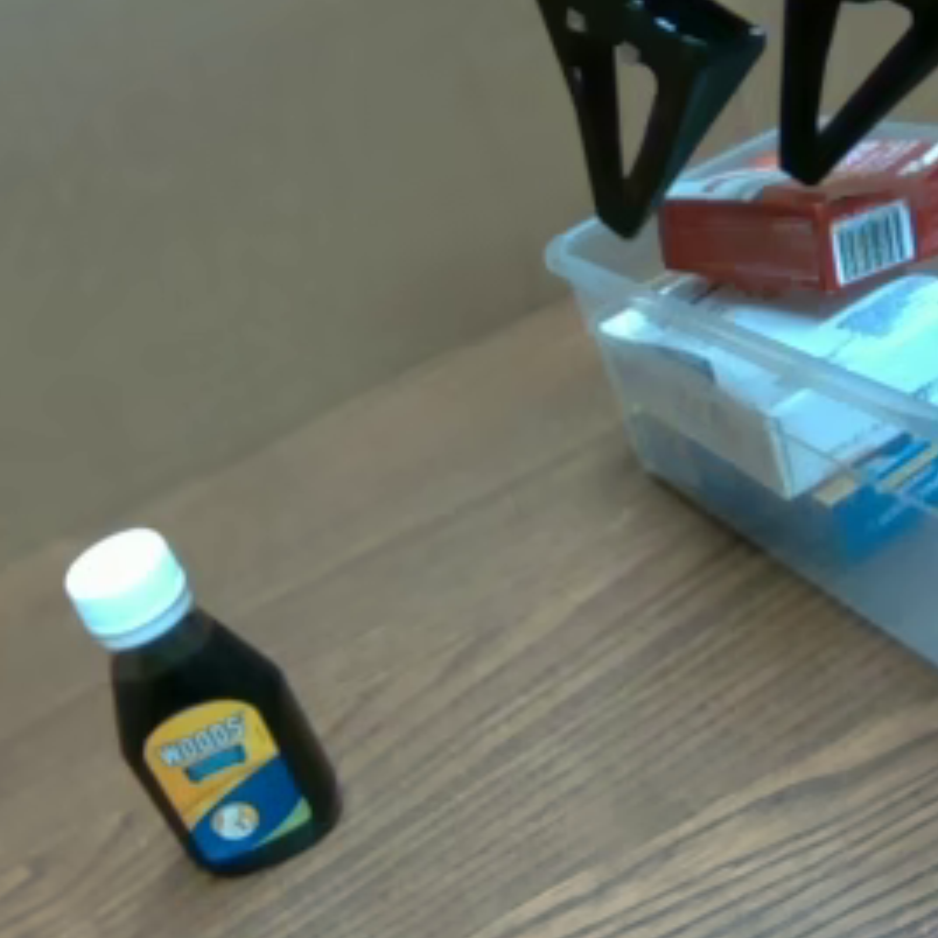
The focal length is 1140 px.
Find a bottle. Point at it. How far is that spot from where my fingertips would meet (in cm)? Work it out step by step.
Where the fingertips would meet: pixel (393, 878), depth ≈ 9.5 cm
Bottle: pixel (225, 754), depth ≈ 32.6 cm
Ahead = object depth − fingertip depth = 32.6 − 9.5 = 23.1 cm
Right of the fingertips ≈ -5.0 cm
Down from the fingertips ≈ 4.6 cm
Distance = √(ahead² + right² + down²) = √(23.1² + (-5.0)² + 4.6²) = 24.1 cm
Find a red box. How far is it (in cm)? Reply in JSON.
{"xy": [768, 232], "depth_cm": 34.8}
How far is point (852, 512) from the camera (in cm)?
32.0
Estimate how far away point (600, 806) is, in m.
0.32
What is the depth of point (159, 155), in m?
0.55
